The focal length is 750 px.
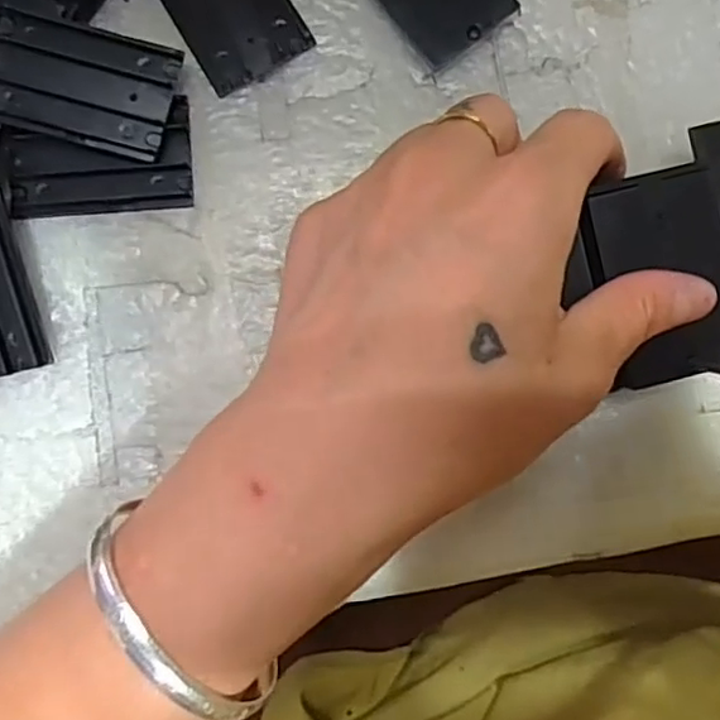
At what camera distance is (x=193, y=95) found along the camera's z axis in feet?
0.767

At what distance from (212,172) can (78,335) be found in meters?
0.065

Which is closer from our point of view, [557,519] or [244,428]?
[244,428]

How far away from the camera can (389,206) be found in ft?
0.556

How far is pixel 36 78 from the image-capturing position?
225 millimetres

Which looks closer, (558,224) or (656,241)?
(558,224)

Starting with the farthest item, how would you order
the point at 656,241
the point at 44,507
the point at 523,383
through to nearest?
the point at 44,507 → the point at 656,241 → the point at 523,383

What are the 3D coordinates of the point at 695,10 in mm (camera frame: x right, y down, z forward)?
(114, -118, 237)

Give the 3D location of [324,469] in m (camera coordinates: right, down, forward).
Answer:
(-0.007, 0.021, 0.149)

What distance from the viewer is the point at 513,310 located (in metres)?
0.157

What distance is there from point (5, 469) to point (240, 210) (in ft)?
0.344

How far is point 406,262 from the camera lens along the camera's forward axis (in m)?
0.160

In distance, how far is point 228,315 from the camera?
0.775 ft

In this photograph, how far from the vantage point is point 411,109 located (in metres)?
0.236

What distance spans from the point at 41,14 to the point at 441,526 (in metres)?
0.197

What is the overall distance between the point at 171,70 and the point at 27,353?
0.313ft

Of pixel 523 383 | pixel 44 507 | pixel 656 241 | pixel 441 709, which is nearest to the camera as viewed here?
pixel 523 383

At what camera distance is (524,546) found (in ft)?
0.787

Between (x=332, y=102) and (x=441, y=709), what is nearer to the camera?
(x=332, y=102)

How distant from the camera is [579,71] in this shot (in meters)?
0.237

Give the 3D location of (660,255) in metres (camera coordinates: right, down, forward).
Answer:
(0.086, -0.030, 0.206)

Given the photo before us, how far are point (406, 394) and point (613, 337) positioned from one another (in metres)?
0.062

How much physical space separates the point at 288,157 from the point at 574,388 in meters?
0.121
